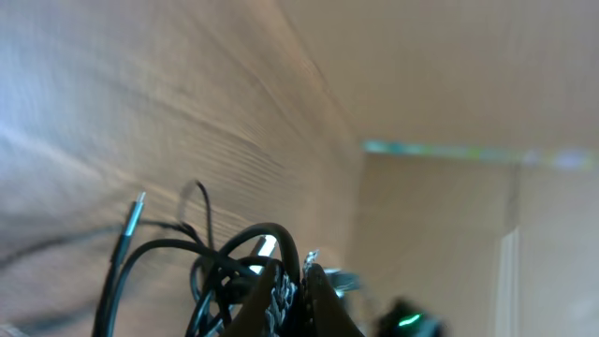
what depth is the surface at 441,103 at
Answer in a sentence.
The z-distance from the camera to the surface at 441,103 is 0.730 meters.
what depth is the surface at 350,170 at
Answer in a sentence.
The z-distance from the camera to the surface at 350,170 is 0.959 meters.
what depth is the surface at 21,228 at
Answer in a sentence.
The z-distance from the camera to the surface at 21,228 is 0.244 meters.
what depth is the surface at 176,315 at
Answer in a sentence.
The z-distance from the camera to the surface at 176,315 is 0.391 meters.
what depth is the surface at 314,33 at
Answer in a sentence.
The z-distance from the camera to the surface at 314,33 is 0.600 meters.
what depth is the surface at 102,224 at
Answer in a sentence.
The z-distance from the camera to the surface at 102,224 is 0.300 meters.
